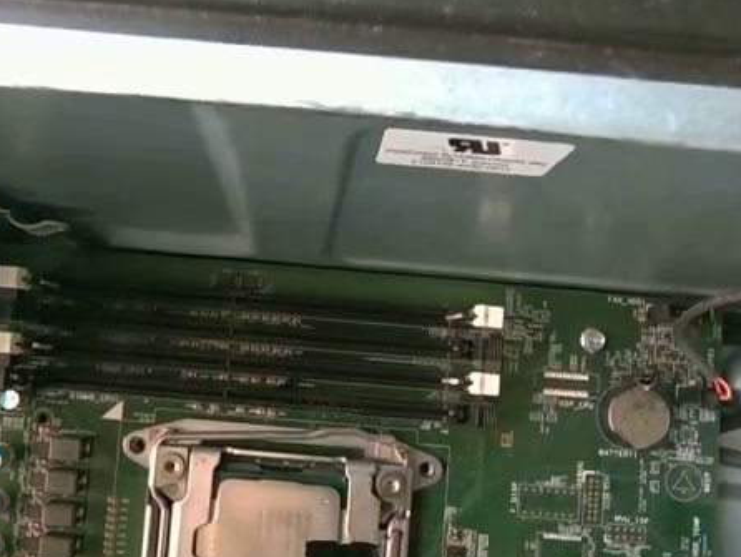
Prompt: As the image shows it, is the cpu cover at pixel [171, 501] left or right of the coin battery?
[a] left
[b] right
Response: [a]

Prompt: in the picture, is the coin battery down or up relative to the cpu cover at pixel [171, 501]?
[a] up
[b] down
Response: [a]

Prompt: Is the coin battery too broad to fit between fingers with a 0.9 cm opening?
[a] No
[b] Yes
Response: [b]

